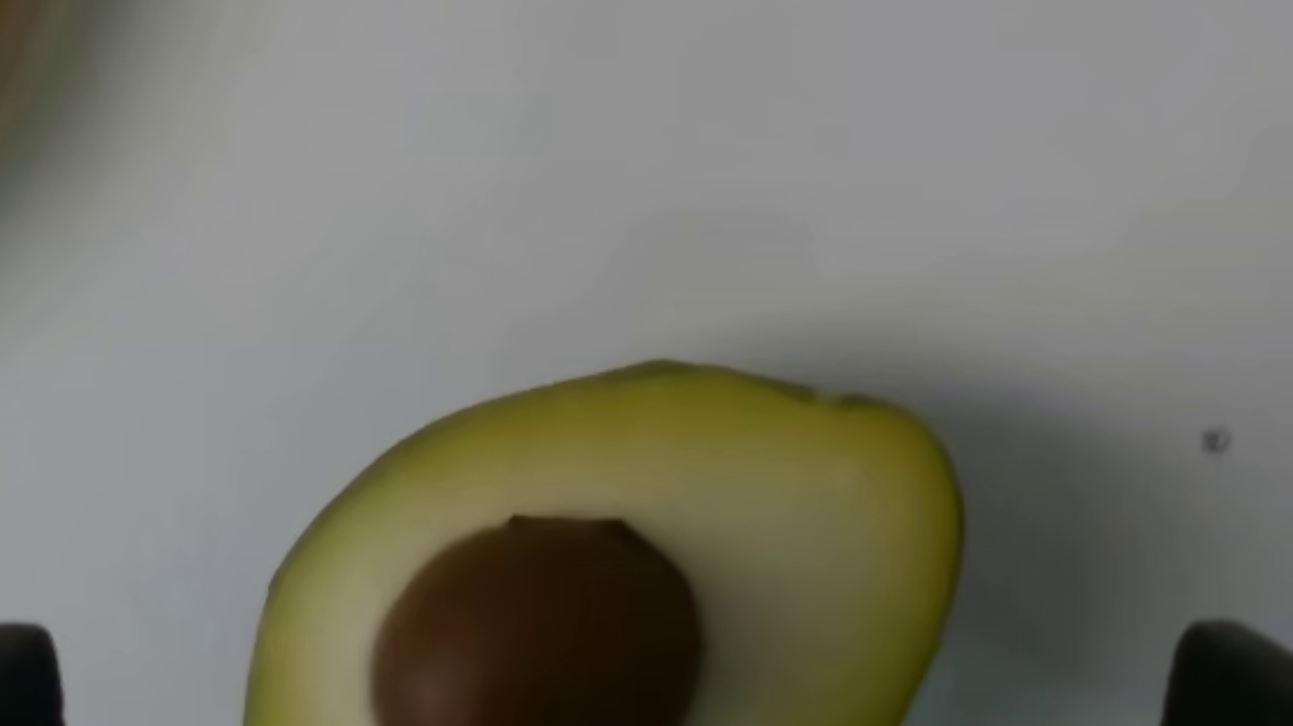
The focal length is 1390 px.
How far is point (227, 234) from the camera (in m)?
0.193
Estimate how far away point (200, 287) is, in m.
0.196
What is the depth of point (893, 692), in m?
0.152
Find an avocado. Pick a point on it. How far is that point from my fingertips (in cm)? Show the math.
Where the fingertips would meet: pixel (602, 676), depth ≈ 12.0 cm
Avocado: pixel (616, 620), depth ≈ 14.4 cm
Ahead = object depth - fingertip depth = 14.4 - 12.0 = 2.4 cm
Right of the fingertips ≈ 0.2 cm
Down from the fingertips ≈ 0.1 cm
Straight-line distance = √(ahead² + right² + down²) = √(2.4² + 0.2² + 0.1²) = 2.4 cm
